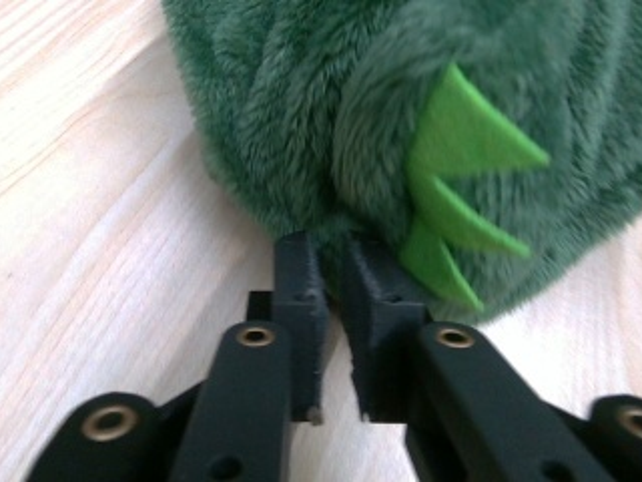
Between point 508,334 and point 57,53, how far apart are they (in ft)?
0.585

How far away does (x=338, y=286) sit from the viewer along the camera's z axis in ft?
0.325

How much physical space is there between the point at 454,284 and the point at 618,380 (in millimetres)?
81

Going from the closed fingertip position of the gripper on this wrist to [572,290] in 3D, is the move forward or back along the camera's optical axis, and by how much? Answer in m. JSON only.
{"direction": "forward", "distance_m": 0.028}

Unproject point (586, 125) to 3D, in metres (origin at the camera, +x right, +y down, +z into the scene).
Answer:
(0.050, -0.022, 0.086)

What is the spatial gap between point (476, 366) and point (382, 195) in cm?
3.5

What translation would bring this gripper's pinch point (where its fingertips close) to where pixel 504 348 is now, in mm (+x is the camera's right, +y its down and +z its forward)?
(51, 23, 14)

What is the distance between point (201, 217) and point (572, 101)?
9.6 cm

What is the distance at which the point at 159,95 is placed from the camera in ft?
0.488

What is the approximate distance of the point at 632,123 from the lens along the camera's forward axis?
3.50 inches

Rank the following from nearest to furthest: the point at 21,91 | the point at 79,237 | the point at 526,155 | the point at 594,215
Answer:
the point at 526,155
the point at 594,215
the point at 79,237
the point at 21,91

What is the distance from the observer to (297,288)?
0.081 meters

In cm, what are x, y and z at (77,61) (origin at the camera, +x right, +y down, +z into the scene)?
(-8.8, -6.5, 15.0)

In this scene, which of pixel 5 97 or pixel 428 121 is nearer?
pixel 428 121

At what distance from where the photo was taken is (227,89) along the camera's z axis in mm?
93

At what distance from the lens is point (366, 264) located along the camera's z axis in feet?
0.282

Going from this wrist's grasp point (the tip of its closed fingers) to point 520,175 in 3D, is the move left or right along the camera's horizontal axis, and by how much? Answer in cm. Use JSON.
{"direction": "right", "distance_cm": 3.2}

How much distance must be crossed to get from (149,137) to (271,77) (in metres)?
0.069

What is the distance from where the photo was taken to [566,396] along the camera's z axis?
0.124 metres

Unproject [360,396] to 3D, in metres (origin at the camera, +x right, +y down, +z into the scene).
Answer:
(0.007, 0.029, 0.081)

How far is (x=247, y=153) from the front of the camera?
0.093 metres

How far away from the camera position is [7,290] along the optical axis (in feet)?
0.355

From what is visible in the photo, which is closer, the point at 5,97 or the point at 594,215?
the point at 594,215

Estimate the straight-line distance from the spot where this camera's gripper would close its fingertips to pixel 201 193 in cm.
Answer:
4.8

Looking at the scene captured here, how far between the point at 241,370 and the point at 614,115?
0.281 feet

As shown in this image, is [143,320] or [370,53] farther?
[143,320]

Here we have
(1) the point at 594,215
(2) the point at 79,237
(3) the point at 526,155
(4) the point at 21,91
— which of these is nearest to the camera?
(3) the point at 526,155
